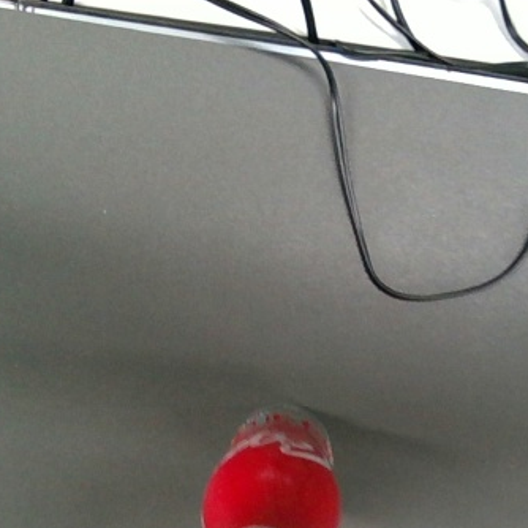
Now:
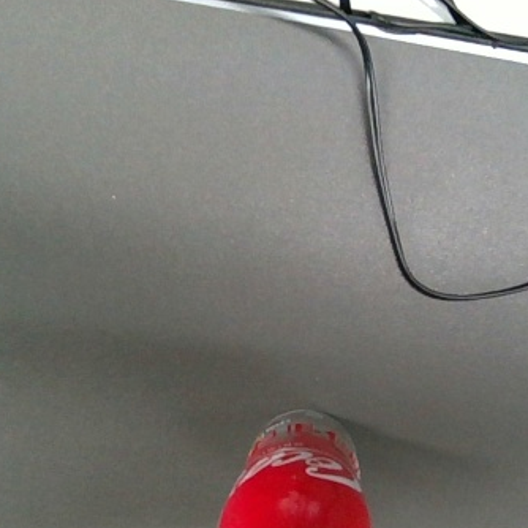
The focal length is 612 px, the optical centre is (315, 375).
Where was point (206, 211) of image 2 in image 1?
[189, 222]
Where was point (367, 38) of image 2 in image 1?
[332, 64]
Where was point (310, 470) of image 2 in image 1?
[284, 448]
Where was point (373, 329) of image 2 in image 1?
[344, 328]
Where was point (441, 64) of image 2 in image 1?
[401, 86]
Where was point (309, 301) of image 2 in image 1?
[284, 303]
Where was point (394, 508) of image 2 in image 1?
[367, 493]
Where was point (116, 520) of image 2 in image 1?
[110, 509]
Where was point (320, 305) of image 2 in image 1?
[294, 307]
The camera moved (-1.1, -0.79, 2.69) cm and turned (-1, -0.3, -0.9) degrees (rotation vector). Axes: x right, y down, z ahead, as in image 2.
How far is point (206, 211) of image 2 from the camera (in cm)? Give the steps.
In image 1: (189, 222)
Lens distortion: small
Without the rotation = (189, 222) rotated by (1, 0.3, 0.9) degrees = (194, 209)
Parallax in x = 194 - 206 = -12 px
Pixels from centre = 194 - 315 = -121 px
Depth = (focal length * move right - pixels from centre * move ahead) / parallax = (612 * (-1.1) - (-121) * 2.69) / (-12) = (-673.2 - (-325.49)) / (-12) = -347.71 / (-12) = 29.0 cm
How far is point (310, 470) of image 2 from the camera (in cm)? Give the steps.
In image 1: (284, 448)
Lens distortion: small
Without the rotation = (284, 448) rotated by (1, 0.3, 0.9) degrees = (286, 437)
Parallax in y = 437 - 470 = -33 px
Pixels from centre = 437 - 375 = 62 px
Depth = (focal length * move down - pixels from centre * move ahead) / parallax = (612 * (-0.79) - 62 * 2.69) / (-33) = (-483.48 - 166.78) / (-33) = -650.26 / (-33) = 19.7 cm
